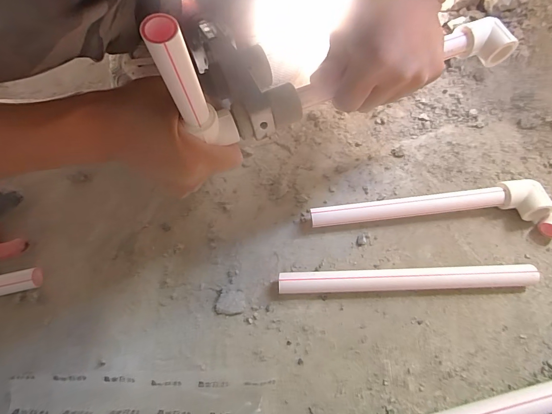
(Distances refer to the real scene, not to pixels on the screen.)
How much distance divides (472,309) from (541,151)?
225mm

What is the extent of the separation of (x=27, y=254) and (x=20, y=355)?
0.338 feet

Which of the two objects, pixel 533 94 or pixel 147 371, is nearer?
pixel 147 371

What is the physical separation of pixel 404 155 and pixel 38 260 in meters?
0.430

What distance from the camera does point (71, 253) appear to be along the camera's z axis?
0.360m

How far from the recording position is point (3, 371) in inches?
12.11

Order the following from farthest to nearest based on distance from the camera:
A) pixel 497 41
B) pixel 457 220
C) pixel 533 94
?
pixel 533 94
pixel 457 220
pixel 497 41

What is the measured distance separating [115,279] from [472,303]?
0.360m

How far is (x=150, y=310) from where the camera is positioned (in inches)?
12.97

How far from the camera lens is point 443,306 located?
0.311 metres

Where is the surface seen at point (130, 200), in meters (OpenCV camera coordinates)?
(-0.170, -0.007, 0.386)

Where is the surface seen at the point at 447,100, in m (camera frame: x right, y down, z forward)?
(0.233, -0.144, 0.438)

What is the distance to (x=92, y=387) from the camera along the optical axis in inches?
11.49

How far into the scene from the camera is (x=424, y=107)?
1.429ft

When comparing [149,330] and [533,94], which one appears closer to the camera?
[149,330]

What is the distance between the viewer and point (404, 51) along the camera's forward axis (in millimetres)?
242

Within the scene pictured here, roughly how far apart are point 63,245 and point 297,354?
0.916 ft

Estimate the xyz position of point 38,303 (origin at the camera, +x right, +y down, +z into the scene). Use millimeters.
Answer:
(-240, 98, 334)

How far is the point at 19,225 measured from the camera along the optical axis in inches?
14.43

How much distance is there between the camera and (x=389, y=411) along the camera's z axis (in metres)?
0.275

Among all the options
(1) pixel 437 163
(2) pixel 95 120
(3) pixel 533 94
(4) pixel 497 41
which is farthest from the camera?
(3) pixel 533 94

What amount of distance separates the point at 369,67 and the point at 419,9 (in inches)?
2.52

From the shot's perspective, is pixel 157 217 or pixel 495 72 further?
pixel 495 72
